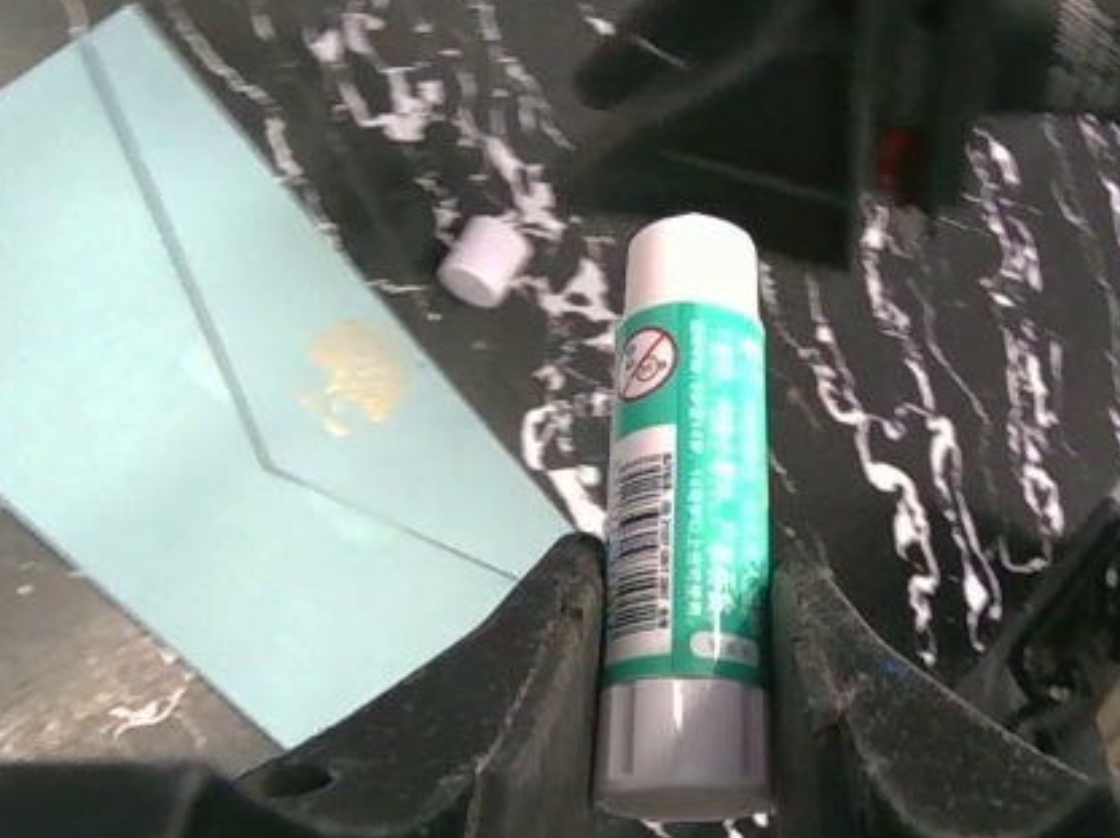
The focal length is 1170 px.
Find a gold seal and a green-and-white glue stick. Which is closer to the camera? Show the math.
Gold seal: pixel (350, 380), depth ≈ 33.5 cm
Green-and-white glue stick: pixel (683, 479), depth ≈ 13.3 cm
Comparison: 13.3 < 33.5
Closer: green-and-white glue stick
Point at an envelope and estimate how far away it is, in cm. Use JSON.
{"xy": [92, 342], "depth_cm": 28.8}
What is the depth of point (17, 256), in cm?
27.7
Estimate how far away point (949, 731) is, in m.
0.086
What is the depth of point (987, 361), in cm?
56.3
